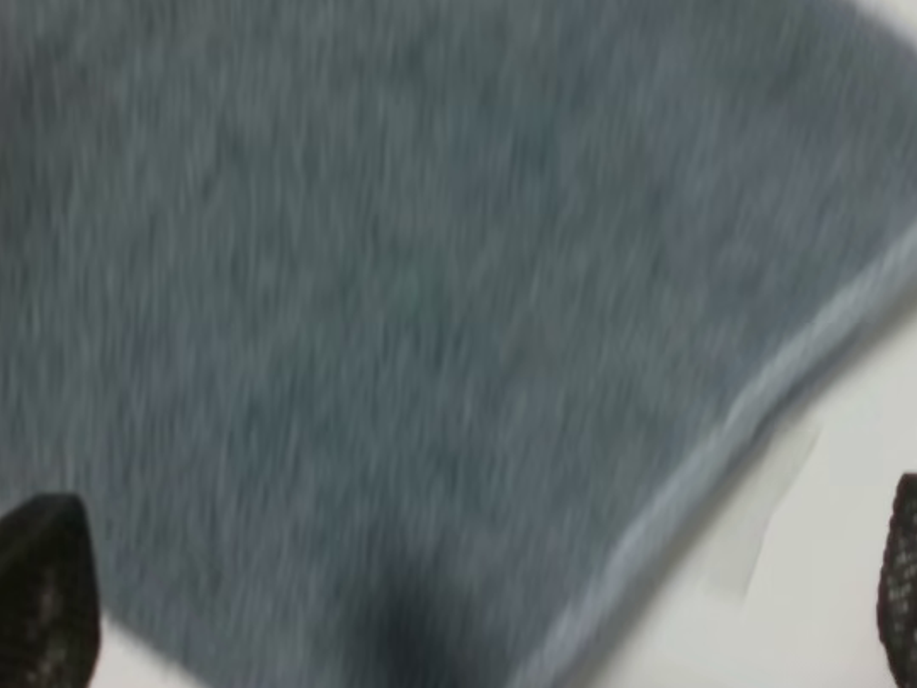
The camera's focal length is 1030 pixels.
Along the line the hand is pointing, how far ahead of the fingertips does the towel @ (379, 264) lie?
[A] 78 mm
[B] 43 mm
A
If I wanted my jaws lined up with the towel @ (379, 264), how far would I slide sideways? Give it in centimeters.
Left: 1.3 cm
